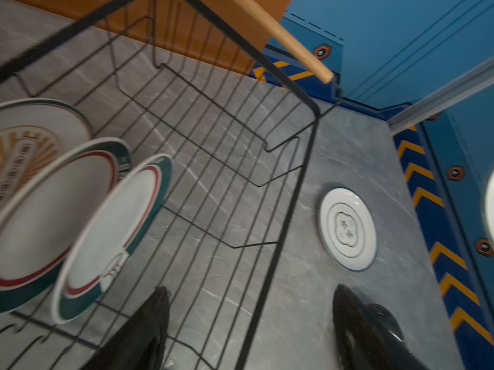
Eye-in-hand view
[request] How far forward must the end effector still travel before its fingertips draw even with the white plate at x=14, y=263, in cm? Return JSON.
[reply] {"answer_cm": 9.2}
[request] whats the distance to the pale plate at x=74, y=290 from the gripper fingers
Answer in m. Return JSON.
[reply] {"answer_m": 0.221}
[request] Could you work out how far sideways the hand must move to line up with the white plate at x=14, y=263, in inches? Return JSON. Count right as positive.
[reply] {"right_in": -8.6}
